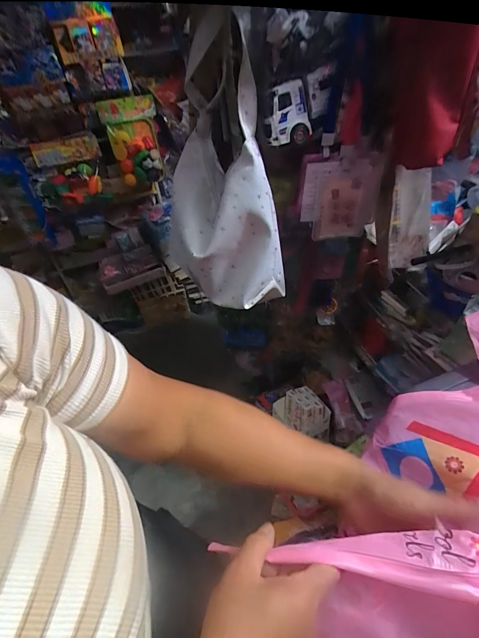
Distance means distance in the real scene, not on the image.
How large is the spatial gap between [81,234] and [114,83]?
0.584m

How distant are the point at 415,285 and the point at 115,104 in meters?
1.162

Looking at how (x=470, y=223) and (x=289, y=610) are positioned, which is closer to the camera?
(x=289, y=610)

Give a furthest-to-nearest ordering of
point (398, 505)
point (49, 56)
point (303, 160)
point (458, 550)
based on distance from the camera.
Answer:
point (49, 56)
point (303, 160)
point (398, 505)
point (458, 550)

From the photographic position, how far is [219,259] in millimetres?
558

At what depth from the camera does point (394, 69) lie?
35.3cm

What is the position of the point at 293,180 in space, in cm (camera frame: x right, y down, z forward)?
(9.4, -24.1, 56.0)

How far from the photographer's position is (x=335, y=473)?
331mm

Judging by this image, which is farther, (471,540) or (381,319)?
(381,319)

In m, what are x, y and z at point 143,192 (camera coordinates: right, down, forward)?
(-0.420, -0.551, 1.414)

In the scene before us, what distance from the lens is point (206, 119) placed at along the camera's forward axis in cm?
55.5

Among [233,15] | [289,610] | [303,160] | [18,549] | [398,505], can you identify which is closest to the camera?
[18,549]

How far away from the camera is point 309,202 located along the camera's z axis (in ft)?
1.934

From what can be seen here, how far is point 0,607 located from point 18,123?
1.471m

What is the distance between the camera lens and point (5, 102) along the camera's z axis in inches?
43.62

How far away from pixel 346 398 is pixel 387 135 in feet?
2.125

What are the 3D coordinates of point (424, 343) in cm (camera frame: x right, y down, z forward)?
(38.7, 5.1, 67.7)

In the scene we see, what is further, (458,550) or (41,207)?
(41,207)

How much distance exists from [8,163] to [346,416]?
146.0 centimetres

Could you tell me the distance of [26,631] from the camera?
0.137 m

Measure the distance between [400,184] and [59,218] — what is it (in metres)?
1.261

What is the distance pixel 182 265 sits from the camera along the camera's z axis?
0.663m

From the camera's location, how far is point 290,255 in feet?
2.431
